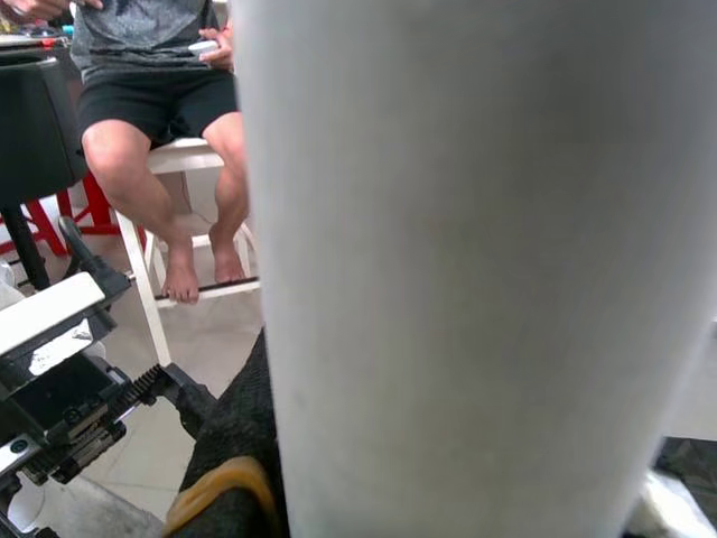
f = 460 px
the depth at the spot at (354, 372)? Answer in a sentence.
The z-distance from the camera to the spot at (354, 372) is 2.3 in.
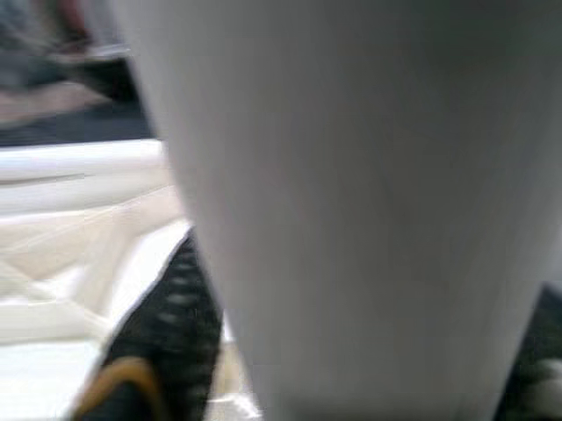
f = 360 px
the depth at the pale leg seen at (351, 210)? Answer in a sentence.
The z-distance from the camera to the pale leg seen at (351, 210) is 2.0 in.
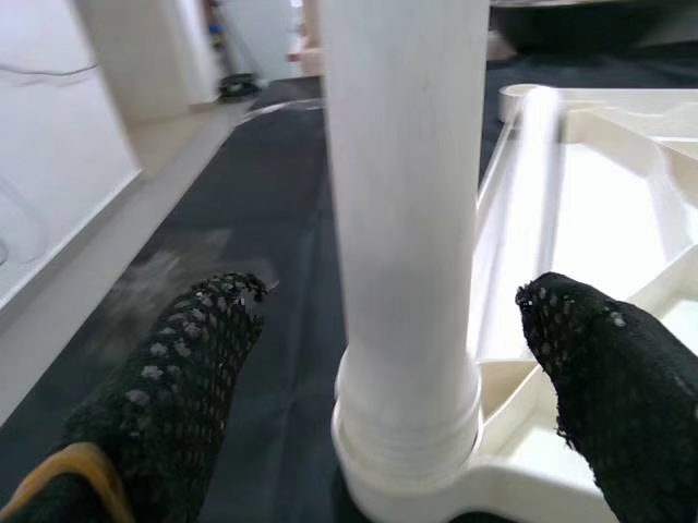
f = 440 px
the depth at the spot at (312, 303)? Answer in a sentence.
The z-distance from the camera to the spot at (312, 303) is 10.3 in.
